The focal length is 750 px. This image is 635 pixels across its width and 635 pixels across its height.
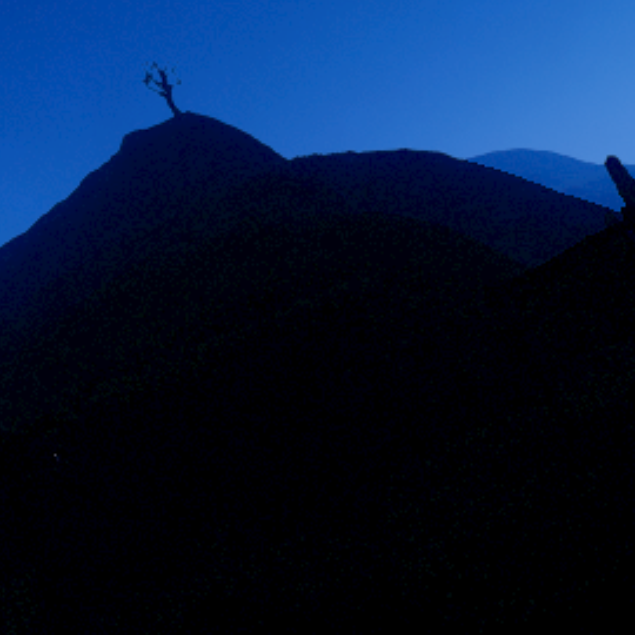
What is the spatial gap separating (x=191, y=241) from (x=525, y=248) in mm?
14897

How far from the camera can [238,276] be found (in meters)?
19.0

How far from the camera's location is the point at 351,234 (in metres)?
19.6

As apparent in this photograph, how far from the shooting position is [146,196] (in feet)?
128

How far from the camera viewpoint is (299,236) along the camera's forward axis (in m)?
20.0

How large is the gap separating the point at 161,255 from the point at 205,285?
248 inches

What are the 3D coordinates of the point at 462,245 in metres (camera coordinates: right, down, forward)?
(3.28, -1.74, 18.35)

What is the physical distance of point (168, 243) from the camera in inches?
1041

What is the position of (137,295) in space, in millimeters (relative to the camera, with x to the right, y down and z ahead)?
(-4738, -595, 19313)

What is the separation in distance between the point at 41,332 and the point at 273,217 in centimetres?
785

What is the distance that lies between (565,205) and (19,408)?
26.8 meters

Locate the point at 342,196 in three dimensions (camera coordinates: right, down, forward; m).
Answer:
(0.92, -5.05, 31.33)

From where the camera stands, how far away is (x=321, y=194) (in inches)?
1124

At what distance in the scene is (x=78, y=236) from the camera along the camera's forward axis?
3899 cm

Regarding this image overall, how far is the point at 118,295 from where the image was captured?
20.0 meters

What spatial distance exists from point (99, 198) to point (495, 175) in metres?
21.1

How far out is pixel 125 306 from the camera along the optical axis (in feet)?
63.1
